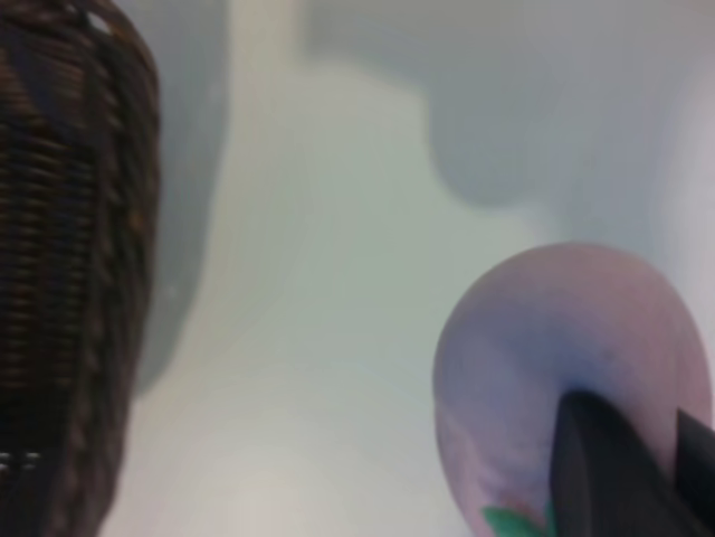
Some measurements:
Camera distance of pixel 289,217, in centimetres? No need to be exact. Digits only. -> 28
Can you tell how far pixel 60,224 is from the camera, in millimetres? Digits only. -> 251
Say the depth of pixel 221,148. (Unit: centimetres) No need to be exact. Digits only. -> 28
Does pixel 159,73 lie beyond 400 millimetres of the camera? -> No.
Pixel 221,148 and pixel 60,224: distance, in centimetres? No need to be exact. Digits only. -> 8
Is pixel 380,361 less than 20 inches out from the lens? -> Yes.
